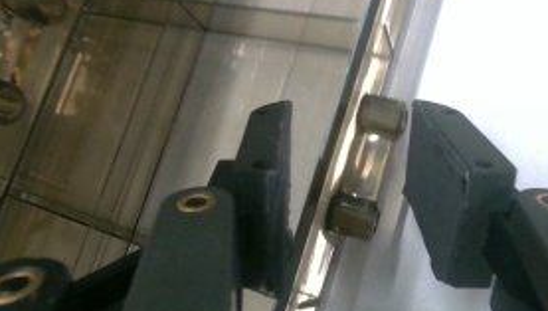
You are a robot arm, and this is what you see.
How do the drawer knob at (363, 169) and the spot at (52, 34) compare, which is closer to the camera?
the drawer knob at (363, 169)
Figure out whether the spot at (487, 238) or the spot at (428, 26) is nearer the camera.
the spot at (487, 238)
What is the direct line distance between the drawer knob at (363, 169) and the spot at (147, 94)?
3.5 in
